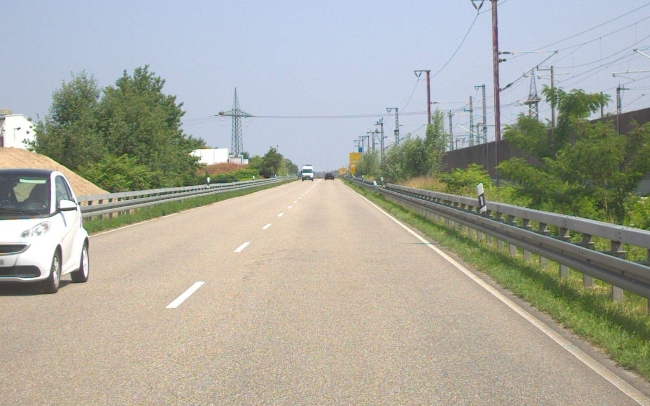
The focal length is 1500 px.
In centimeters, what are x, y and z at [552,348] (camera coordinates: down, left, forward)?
(126, -198, 1307)

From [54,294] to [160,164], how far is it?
56526 millimetres

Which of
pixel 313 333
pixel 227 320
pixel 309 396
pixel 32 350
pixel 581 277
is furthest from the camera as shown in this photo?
pixel 581 277

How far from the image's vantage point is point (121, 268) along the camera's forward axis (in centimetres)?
2326

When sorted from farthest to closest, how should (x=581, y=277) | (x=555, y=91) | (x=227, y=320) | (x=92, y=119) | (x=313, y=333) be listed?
(x=92, y=119) → (x=555, y=91) → (x=581, y=277) → (x=227, y=320) → (x=313, y=333)

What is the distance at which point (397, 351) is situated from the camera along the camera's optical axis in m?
12.7

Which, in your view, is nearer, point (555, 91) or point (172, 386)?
point (172, 386)

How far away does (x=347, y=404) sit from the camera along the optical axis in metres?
9.83

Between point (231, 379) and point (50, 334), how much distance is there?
3468 millimetres

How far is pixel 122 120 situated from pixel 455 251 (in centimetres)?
5118

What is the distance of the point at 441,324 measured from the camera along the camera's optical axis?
48.9ft

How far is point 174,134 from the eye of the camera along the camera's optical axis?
256 ft

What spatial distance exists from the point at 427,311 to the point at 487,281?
4.69 metres

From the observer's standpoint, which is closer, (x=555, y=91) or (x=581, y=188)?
(x=581, y=188)

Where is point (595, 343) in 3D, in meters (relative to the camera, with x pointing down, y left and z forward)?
(1.25, -2.43, 13.41)

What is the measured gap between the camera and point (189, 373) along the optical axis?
11129 millimetres

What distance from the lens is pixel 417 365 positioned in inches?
466

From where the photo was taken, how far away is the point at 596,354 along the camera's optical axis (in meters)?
12.6

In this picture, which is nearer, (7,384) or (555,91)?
(7,384)

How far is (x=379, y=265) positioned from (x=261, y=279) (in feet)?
12.0

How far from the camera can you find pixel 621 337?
13055 mm

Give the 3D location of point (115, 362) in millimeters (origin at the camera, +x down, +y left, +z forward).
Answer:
(1248, 1656, 11882)

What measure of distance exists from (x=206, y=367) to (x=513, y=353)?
107 inches
